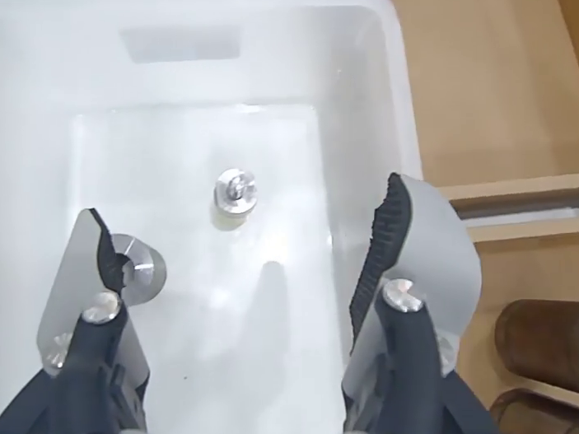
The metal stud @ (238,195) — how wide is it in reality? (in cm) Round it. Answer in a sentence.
I'd put it at 2 centimeters.
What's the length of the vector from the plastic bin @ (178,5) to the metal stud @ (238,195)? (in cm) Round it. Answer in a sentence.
The distance is about 10 centimeters.
